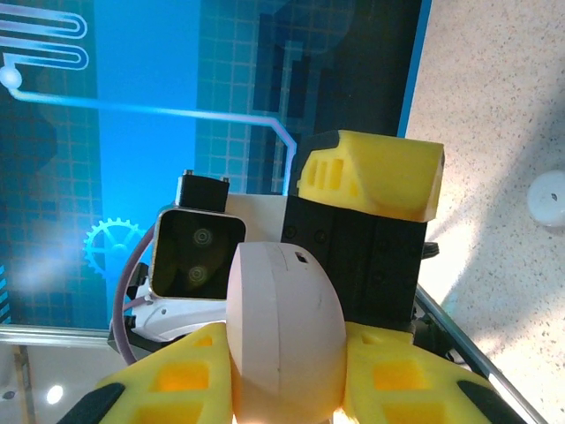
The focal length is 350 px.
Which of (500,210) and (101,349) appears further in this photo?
(101,349)

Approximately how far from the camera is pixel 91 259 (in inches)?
30.17

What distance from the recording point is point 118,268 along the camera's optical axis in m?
0.78

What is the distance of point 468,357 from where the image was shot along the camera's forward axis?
0.41 meters

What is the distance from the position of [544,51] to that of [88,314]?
944mm

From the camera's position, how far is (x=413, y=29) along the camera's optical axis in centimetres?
66.9

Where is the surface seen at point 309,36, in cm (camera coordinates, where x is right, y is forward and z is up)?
(4.9, 66.0, 34.4)

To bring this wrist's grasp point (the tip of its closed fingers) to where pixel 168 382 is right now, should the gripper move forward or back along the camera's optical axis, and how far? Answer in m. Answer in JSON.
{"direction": "back", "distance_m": 0.021}

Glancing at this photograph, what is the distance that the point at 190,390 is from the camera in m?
0.06

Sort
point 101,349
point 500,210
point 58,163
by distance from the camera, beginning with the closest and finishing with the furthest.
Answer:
point 500,210, point 58,163, point 101,349

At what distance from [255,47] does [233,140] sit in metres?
0.18

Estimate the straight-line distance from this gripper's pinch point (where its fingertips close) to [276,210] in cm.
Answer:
10.0

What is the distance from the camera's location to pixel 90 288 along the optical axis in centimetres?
78.7

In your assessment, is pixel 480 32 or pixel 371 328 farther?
pixel 480 32

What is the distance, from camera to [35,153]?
694mm

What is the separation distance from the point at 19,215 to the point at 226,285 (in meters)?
0.78

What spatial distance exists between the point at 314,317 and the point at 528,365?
0.36m

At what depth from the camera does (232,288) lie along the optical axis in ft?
0.28

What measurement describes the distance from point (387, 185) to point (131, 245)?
764 mm

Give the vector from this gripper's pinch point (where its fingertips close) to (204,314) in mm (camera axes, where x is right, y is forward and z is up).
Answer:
(-82, 258, -66)

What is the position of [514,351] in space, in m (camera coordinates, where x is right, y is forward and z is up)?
(0.232, 0.345, -0.137)

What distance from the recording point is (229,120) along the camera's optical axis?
0.70 metres

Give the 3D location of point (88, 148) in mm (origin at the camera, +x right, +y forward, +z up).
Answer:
(-396, 697, 136)

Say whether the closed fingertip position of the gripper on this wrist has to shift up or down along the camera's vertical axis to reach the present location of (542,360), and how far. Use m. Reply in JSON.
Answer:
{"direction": "down", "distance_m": 0.098}

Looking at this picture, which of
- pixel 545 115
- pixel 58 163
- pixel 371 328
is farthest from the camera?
pixel 58 163

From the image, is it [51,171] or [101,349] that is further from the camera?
[101,349]

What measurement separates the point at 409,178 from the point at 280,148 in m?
0.64
